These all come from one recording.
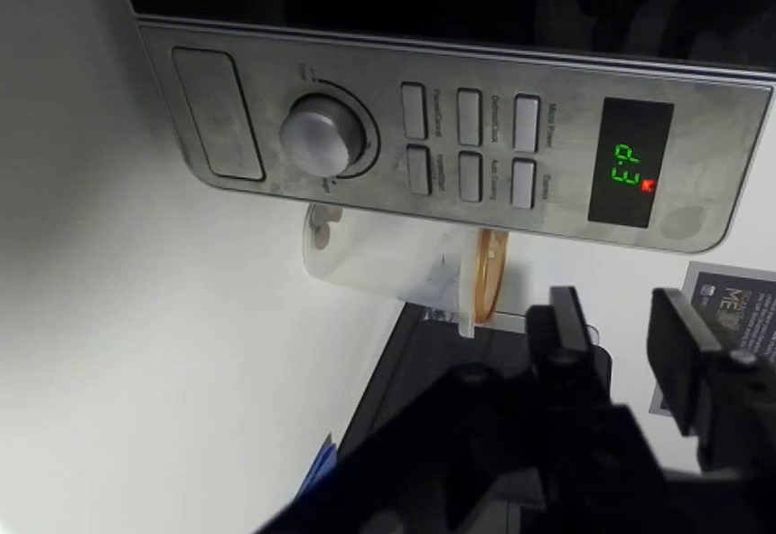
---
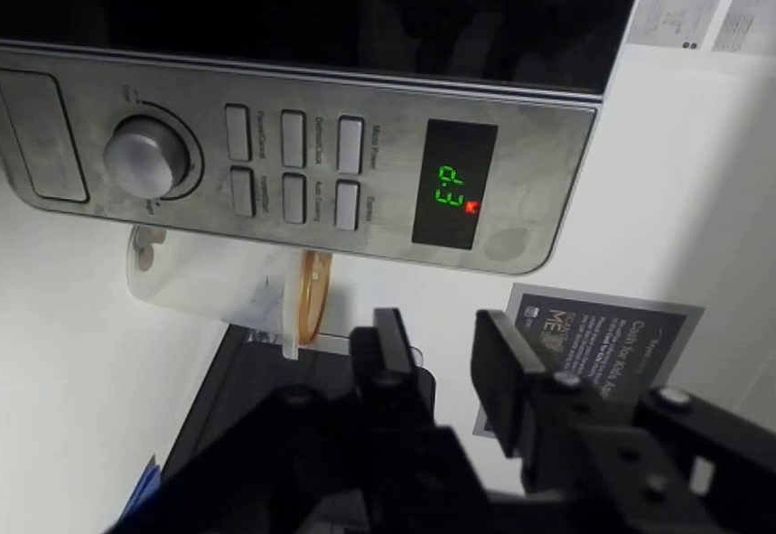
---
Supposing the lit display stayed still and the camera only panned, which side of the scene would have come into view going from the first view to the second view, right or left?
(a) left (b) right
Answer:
b
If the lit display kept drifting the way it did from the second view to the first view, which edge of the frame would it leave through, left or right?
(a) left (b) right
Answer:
b
